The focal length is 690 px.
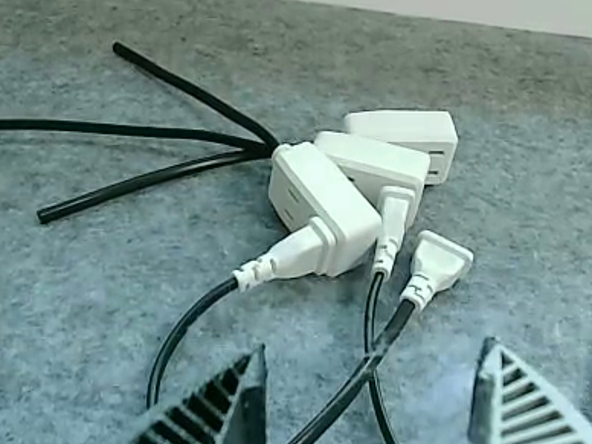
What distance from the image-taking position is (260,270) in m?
0.24

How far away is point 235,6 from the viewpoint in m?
0.41

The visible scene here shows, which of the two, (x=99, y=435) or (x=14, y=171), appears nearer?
(x=99, y=435)

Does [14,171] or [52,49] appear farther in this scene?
[52,49]

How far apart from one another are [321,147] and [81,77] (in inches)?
5.20

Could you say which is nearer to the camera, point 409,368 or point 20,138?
point 409,368

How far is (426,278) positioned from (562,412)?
5.99 inches

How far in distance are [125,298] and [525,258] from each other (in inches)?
6.40

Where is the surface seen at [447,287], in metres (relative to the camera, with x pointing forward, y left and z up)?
(0.261, -0.058, -0.025)

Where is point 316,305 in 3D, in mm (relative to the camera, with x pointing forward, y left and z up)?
(249, -8, -31)

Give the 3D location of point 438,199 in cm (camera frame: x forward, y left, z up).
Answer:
(30.7, -6.4, 1.0)

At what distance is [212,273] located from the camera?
0.832ft

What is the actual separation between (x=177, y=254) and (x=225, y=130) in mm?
84

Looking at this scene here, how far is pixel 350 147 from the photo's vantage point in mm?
276

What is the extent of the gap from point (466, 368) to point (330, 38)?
0.745ft

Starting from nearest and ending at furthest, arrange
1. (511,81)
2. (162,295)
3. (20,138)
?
(162,295) < (20,138) < (511,81)

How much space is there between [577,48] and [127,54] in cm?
27.6

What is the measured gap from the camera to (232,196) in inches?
11.31

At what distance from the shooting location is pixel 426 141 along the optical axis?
29.0 centimetres

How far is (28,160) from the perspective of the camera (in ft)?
0.93

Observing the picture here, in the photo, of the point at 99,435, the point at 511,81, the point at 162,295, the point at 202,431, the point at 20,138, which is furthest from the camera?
the point at 511,81

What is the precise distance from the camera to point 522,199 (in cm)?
31.6

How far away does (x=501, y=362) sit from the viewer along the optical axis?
0.12 meters
